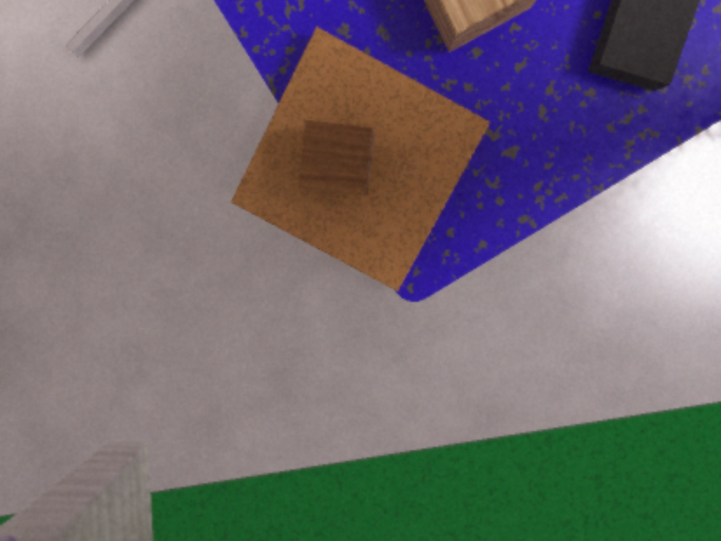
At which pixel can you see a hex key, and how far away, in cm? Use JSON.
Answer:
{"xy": [114, 6], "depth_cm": 36.8}

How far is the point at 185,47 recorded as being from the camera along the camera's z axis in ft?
1.24

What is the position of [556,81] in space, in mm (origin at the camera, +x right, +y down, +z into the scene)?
(111, -107, 367)

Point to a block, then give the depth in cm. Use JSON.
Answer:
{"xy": [652, 11], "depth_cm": 33.8}

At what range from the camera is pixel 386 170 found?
35.7cm

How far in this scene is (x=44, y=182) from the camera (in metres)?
0.39

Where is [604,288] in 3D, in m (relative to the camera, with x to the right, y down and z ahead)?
(0.145, 0.011, 0.380)

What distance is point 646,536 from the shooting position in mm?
1093

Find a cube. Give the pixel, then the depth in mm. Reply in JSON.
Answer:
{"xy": [336, 157], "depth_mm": 325}

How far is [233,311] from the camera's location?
1.293 ft

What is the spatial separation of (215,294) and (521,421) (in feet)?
0.66

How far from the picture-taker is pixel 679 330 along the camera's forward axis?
0.38 metres

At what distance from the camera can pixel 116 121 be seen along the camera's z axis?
1.260 ft

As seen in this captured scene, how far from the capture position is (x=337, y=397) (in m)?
0.40

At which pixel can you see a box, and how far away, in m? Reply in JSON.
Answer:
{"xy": [402, 159], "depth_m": 0.356}

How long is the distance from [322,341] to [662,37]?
0.25m

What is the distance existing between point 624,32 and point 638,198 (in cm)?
9.2
